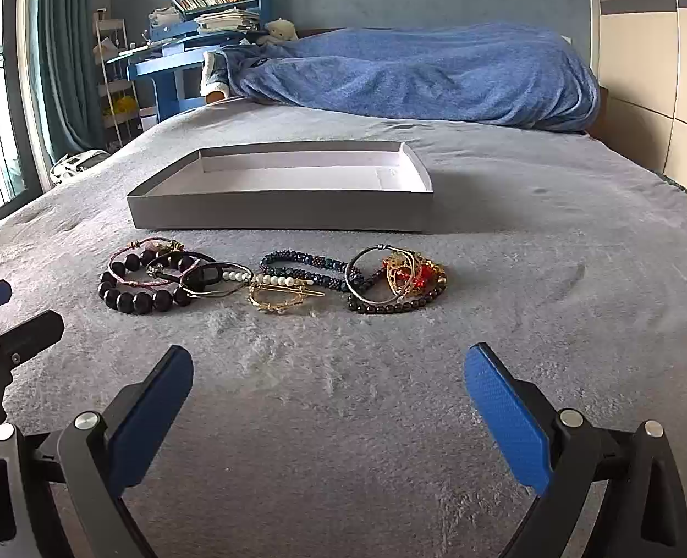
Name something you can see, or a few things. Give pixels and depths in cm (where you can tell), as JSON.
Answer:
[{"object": "shallow grey box", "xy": [275, 215], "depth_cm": 28.1}, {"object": "blue bead bracelet", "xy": [309, 261]}, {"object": "dark bead bracelet", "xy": [135, 301]}]

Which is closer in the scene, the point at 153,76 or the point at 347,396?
the point at 347,396

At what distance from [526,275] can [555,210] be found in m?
0.168

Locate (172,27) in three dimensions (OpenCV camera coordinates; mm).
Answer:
(-977, -1447, 1373)

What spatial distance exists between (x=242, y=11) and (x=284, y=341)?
4.978ft

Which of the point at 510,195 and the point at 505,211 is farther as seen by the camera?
the point at 510,195

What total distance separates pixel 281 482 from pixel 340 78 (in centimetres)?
114.5

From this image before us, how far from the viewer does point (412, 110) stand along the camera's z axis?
36.93 inches

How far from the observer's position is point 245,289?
0.724 feet

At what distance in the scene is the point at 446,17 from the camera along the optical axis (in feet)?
4.401

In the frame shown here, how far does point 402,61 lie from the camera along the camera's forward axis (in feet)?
3.107

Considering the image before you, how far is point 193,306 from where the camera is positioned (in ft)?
0.675

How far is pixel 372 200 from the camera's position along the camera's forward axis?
0.271 m

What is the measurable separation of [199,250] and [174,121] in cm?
67.2

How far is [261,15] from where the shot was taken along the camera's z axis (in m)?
1.349

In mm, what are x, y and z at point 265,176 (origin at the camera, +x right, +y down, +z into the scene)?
(-100, -131, 414)

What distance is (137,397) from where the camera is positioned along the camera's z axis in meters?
0.075

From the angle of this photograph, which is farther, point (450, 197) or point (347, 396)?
point (450, 197)
